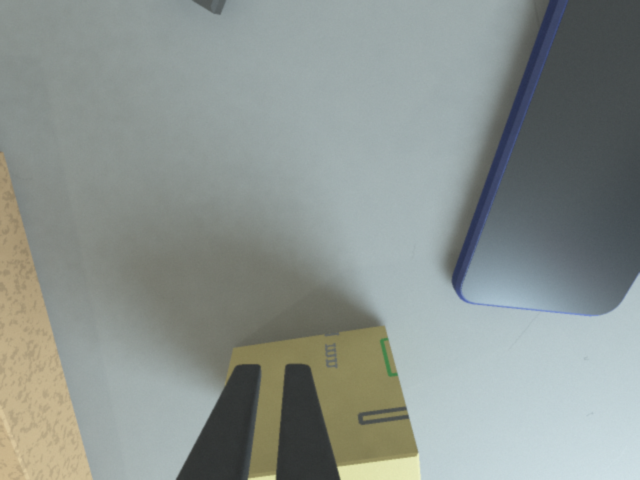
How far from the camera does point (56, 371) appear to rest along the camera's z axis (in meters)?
0.180

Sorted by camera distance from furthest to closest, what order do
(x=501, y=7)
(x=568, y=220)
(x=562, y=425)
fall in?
(x=562, y=425) > (x=568, y=220) > (x=501, y=7)

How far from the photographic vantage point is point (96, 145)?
13.8 cm

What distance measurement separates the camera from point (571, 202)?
5.69 inches

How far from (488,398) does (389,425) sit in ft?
0.313

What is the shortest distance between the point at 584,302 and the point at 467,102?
3.92 inches

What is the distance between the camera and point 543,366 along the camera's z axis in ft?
0.638

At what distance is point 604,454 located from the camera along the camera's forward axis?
0.750 feet

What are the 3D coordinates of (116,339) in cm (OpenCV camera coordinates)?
(-9.1, 4.5, 17.9)

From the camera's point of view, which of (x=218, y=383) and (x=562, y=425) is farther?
(x=562, y=425)

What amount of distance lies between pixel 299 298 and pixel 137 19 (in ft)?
0.376

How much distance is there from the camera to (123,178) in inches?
5.66

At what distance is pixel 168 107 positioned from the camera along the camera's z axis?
13.3cm

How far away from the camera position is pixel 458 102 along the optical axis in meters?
0.135

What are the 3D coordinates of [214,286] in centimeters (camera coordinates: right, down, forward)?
(-4.4, 1.9, 16.7)

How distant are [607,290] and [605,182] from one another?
0.050 m

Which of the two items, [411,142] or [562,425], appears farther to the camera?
[562,425]

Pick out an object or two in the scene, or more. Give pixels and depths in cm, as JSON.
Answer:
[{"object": "phone", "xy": [564, 172], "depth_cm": 13.9}, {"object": "box", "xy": [345, 400], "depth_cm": 14.6}]
